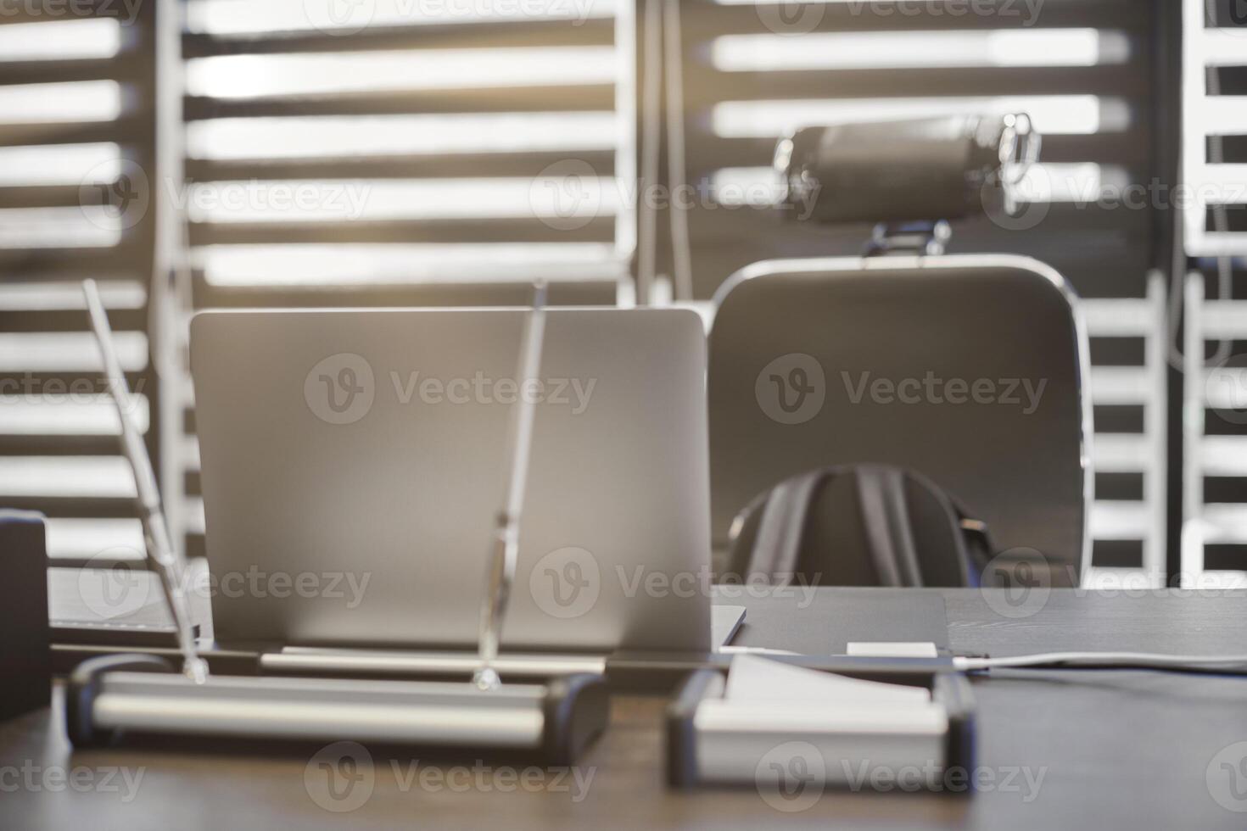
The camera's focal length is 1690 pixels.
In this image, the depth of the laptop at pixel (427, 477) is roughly 107 cm.
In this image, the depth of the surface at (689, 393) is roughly 103 cm.
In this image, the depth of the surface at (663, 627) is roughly 106 cm.
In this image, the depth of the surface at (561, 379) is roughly 105 cm.
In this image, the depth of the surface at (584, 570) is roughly 106 cm.
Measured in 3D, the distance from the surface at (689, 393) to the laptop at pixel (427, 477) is 18 cm.
